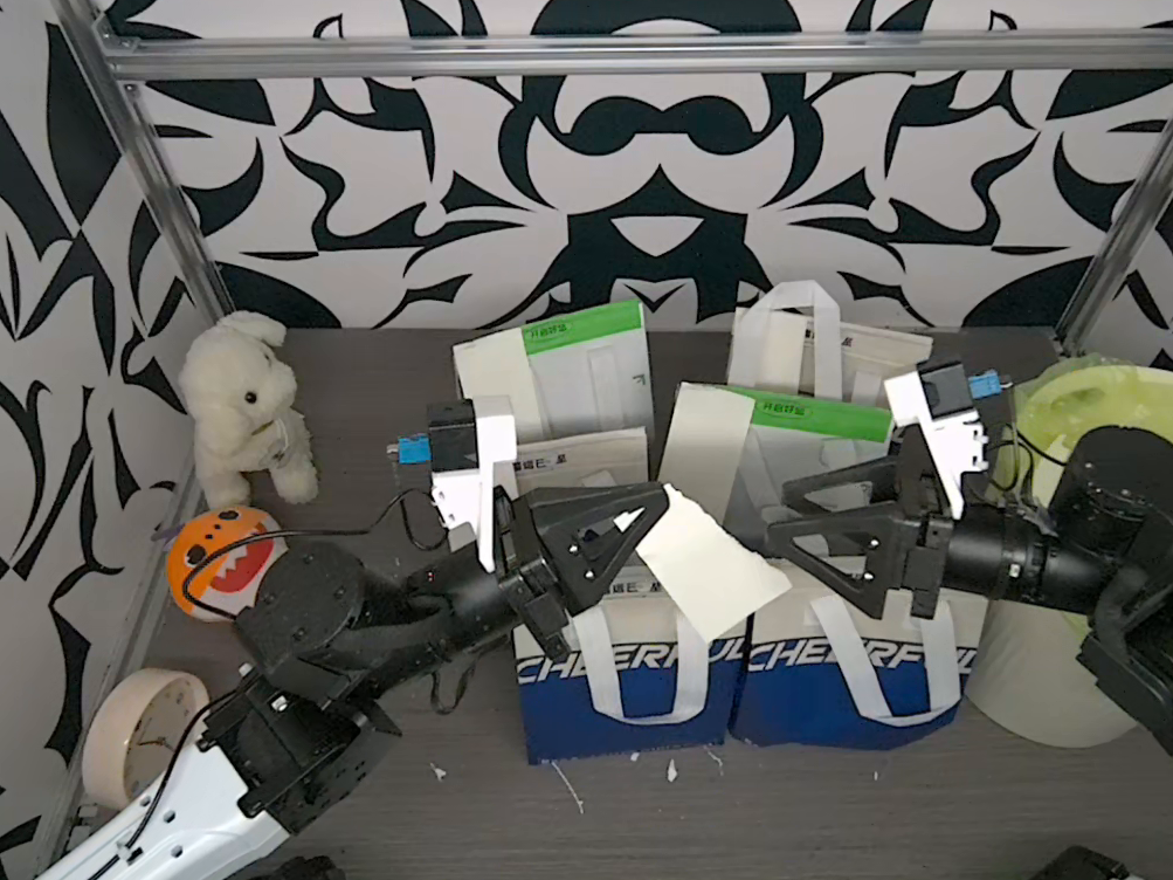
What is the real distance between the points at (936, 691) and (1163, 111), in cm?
75.4
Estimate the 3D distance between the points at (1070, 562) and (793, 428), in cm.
34.0
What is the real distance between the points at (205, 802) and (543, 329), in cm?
54.6
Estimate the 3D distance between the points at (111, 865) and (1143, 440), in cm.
57.2
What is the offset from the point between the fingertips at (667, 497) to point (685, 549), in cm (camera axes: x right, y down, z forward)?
1.2, 3.2, 0.9
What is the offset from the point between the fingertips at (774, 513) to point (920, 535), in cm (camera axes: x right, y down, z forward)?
7.4, 0.7, -5.8
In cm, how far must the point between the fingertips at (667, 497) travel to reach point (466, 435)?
12.9
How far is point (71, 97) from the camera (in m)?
0.95
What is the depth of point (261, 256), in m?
1.20
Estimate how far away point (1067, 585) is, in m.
0.51
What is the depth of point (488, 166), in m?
1.09
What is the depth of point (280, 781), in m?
0.47
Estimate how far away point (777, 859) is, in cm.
81.1
